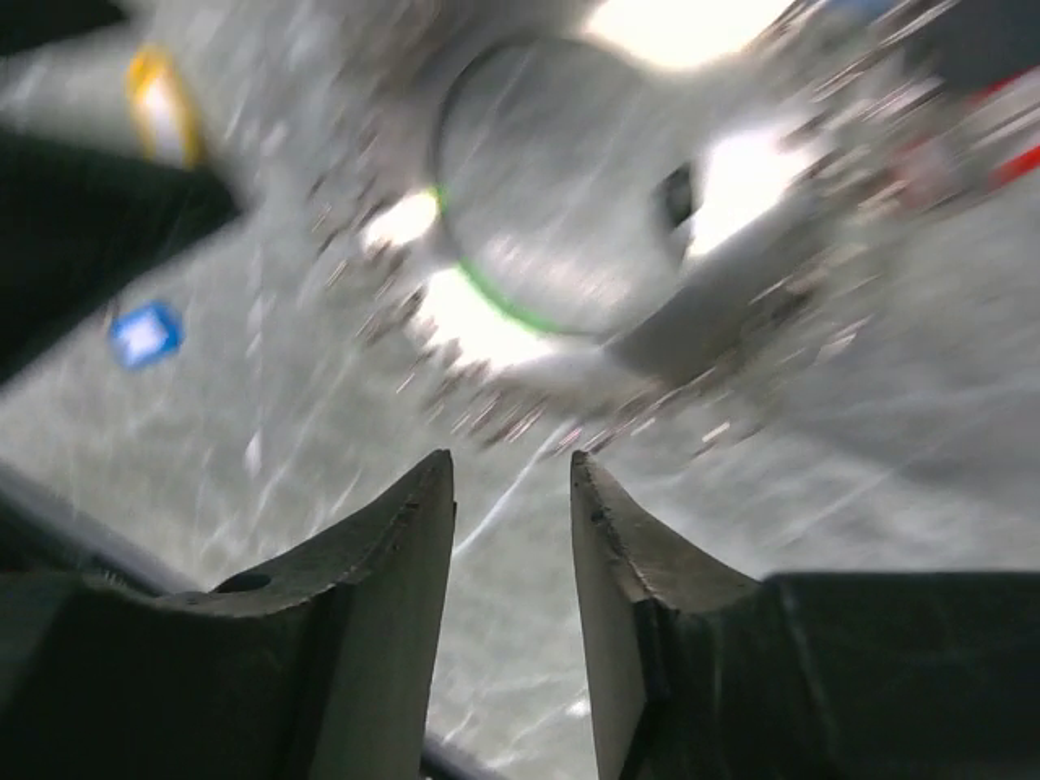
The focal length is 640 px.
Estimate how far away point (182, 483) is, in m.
0.32
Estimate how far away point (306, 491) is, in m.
0.28
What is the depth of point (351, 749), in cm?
7.4
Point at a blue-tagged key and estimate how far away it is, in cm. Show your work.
Position in the image: (147, 333)
Endpoints: (137, 310), (158, 361)
Apparent size = √((158 − 137)² + (361 − 310)²) = 55 px
Actual size ≈ 2.4 cm
Depth = focal length × actual size / apparent size = 640 × 2.4 / 55 = 27.9 cm
